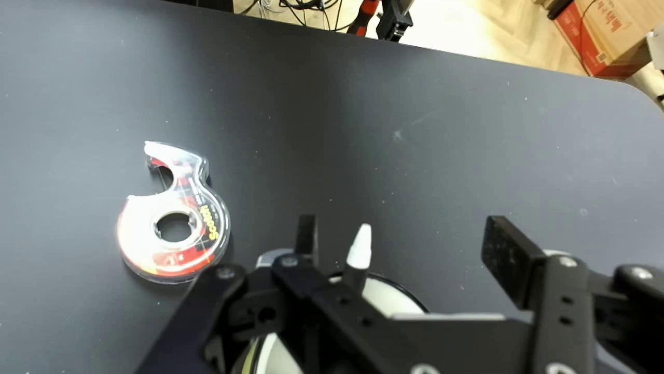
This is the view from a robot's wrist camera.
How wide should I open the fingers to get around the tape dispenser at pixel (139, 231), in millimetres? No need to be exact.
65 mm.

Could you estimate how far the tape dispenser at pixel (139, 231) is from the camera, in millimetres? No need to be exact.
226 mm.

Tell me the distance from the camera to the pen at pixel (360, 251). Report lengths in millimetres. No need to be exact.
167 mm.

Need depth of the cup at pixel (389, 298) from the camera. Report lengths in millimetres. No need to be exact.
182 mm.

